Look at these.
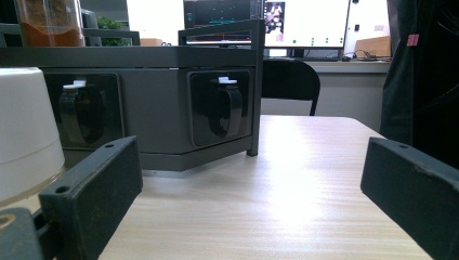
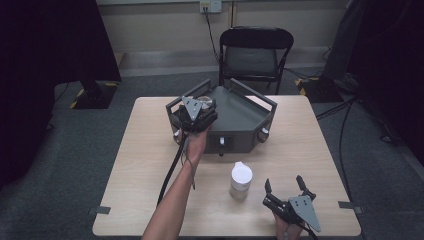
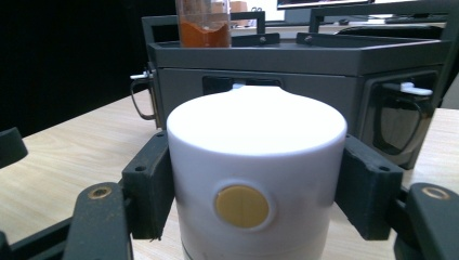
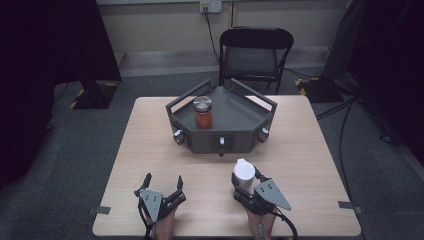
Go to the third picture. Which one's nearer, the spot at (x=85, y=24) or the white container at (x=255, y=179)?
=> The white container at (x=255, y=179)
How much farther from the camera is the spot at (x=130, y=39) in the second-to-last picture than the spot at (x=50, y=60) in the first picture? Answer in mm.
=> 1420 millimeters
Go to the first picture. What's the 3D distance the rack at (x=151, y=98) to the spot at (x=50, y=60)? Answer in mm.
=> About 106 millimeters
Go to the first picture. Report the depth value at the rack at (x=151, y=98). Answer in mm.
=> About 206 millimeters
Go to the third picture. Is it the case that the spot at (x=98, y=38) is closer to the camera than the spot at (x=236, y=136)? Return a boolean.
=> False
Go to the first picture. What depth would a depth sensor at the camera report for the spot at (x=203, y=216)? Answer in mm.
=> About 180 millimeters
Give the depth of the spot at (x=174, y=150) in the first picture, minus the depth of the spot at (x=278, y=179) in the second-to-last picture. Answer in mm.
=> 152 millimeters
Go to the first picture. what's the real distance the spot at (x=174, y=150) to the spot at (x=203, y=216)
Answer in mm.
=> About 67 millimeters
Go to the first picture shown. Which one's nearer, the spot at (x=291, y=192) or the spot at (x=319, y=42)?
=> The spot at (x=291, y=192)
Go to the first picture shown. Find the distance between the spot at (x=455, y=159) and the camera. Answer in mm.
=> About 1171 millimeters
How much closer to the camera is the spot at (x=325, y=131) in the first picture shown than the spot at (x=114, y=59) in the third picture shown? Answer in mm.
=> 1178 millimeters
